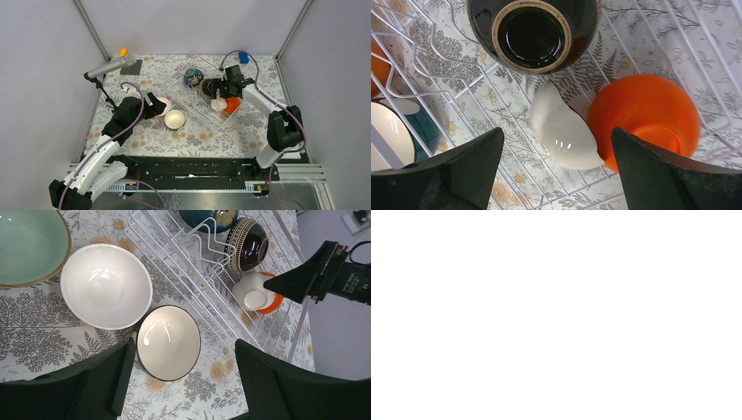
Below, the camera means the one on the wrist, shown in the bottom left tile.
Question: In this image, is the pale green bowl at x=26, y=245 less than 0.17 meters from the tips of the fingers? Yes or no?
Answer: No

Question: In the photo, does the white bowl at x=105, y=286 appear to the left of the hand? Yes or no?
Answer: Yes

